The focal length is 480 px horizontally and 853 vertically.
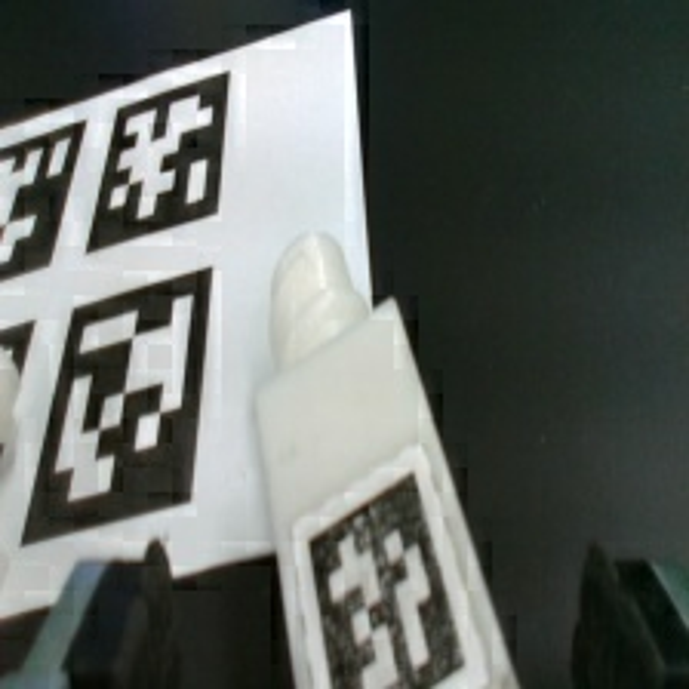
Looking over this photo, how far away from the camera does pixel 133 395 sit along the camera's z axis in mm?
141

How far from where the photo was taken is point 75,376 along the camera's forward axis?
14.7cm

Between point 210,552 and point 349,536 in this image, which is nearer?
point 349,536

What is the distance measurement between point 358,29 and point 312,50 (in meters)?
0.019

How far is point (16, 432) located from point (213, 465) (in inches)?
2.54

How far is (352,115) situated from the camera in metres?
0.172

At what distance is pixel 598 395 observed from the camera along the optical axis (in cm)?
11.6

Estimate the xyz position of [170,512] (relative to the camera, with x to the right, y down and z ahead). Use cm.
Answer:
(-4.6, 2.5, 12.4)

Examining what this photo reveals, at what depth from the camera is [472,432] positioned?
0.388 ft

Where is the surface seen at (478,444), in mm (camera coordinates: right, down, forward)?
(31, 14, 117)

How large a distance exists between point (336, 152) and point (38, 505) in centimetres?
10.6

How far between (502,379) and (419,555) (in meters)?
0.053

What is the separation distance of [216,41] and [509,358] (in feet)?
0.481

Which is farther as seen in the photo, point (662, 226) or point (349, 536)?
point (662, 226)

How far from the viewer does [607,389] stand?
0.117 metres

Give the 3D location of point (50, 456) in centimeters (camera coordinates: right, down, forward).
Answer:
(-8.4, 1.9, 13.8)

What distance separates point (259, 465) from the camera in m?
0.125

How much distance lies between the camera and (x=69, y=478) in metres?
0.134

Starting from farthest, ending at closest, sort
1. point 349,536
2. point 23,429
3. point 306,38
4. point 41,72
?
point 41,72 > point 306,38 > point 23,429 > point 349,536

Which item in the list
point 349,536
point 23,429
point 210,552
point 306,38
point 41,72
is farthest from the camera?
point 41,72

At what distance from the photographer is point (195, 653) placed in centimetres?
11.0

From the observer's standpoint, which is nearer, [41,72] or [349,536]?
[349,536]

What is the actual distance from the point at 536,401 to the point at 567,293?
0.86 inches
